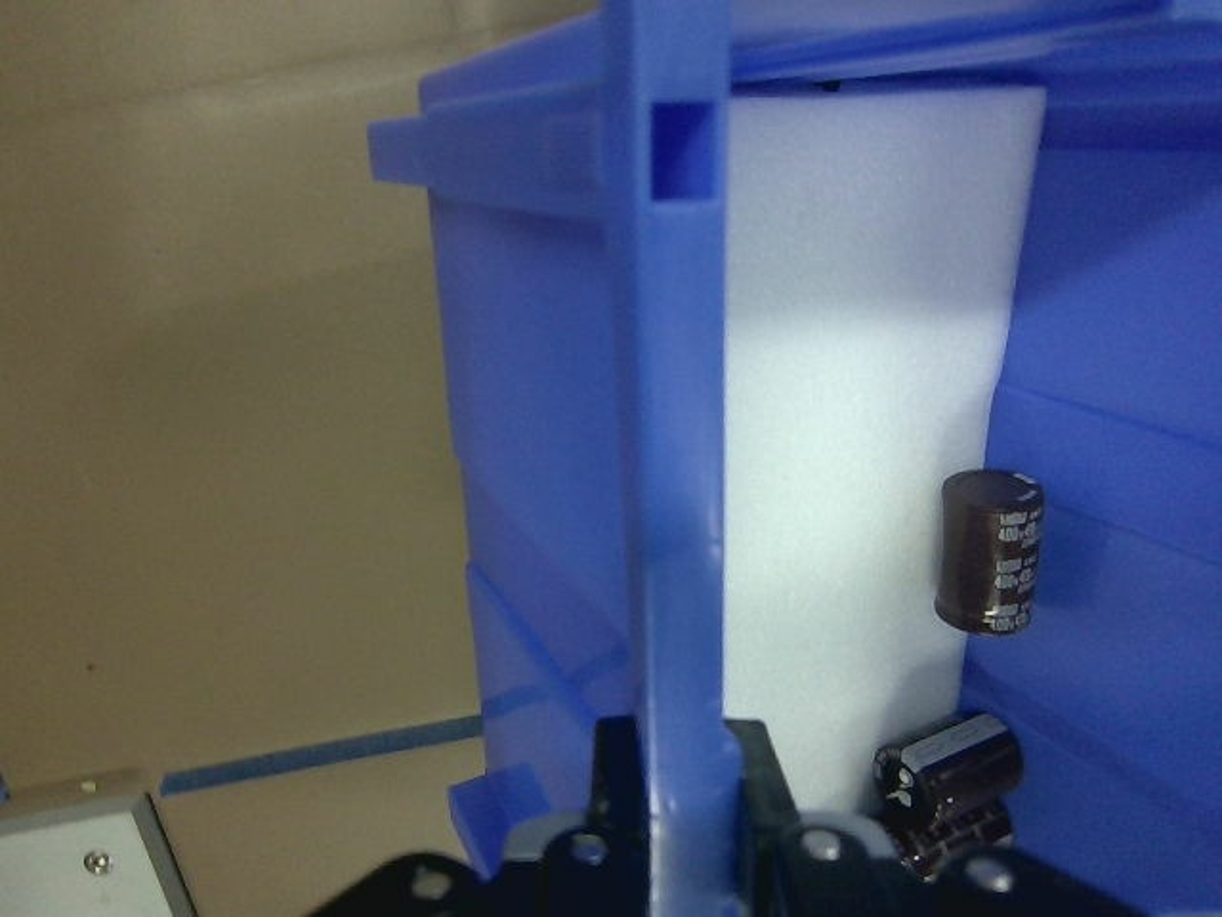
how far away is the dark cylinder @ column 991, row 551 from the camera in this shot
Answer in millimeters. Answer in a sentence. The camera sees the dark cylinder @ column 991, row 551 at a depth of 252 mm.
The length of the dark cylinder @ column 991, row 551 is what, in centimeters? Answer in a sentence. The object referred to as the dark cylinder @ column 991, row 551 is roughly 4.8 cm long.
